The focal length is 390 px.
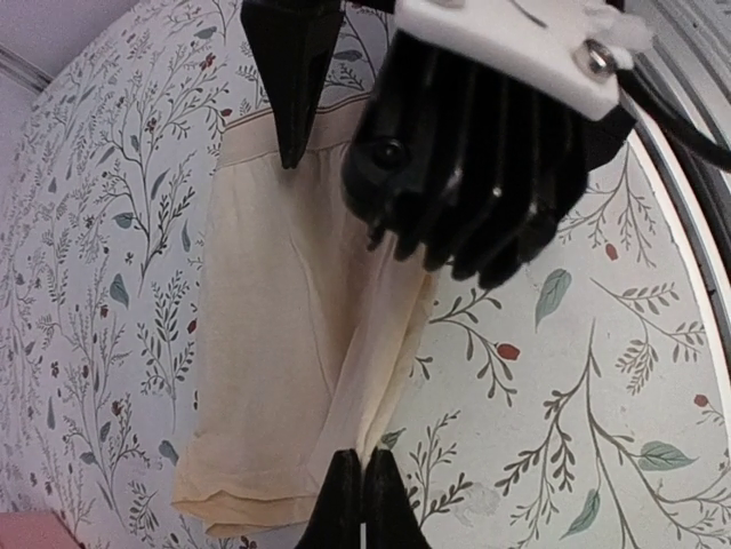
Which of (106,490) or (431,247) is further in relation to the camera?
(106,490)

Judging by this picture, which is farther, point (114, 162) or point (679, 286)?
point (114, 162)

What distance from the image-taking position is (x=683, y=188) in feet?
0.55

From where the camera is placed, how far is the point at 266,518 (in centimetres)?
17.8

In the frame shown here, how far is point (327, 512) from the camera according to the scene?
64mm

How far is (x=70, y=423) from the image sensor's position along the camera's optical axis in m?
0.26

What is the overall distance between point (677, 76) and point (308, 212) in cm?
23.9

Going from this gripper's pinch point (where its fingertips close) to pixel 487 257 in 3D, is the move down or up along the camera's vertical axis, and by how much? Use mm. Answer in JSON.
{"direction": "up", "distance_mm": 53}

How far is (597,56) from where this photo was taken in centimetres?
4.9

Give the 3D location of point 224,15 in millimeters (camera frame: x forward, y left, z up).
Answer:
(308, 134, 247)

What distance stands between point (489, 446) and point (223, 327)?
149 mm

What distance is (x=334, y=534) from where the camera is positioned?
5.8cm

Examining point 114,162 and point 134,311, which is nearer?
point 134,311

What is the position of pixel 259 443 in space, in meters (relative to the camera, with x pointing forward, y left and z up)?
(0.187, 0.054, -0.092)

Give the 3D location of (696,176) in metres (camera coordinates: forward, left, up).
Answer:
(0.166, -0.196, 0.054)

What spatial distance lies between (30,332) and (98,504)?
20.2 centimetres

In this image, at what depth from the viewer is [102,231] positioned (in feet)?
0.94

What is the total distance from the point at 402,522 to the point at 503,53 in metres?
0.08

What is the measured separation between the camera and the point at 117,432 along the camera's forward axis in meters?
0.23

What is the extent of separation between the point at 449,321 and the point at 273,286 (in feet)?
0.30

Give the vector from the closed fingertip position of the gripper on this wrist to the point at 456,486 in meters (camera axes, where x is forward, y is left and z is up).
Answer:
(0.066, -0.044, -0.050)

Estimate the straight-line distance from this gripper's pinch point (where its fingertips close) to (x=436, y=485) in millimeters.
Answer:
92

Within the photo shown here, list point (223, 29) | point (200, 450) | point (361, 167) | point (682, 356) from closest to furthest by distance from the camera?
point (361, 167), point (682, 356), point (200, 450), point (223, 29)

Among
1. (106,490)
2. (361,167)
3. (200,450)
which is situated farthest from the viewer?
(106,490)

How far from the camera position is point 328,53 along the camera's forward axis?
148 mm

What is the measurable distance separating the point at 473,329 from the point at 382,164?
140 mm

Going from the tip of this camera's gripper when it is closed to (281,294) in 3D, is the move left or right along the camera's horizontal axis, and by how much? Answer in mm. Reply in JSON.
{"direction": "left", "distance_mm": 42}
